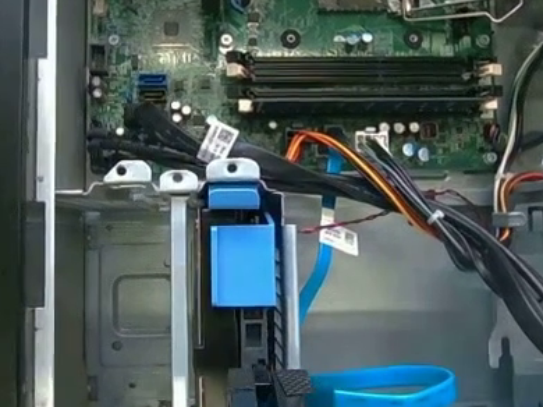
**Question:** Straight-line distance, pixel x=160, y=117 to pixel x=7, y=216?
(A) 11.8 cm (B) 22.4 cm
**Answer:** A

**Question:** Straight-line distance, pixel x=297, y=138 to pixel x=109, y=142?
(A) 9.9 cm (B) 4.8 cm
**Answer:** A

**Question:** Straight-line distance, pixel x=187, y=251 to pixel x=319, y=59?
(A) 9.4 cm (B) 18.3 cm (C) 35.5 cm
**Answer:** B

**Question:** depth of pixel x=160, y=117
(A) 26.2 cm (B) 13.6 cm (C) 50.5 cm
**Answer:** A

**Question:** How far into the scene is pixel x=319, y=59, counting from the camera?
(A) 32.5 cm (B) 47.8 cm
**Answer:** A

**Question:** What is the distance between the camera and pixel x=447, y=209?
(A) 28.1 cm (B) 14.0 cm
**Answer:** A

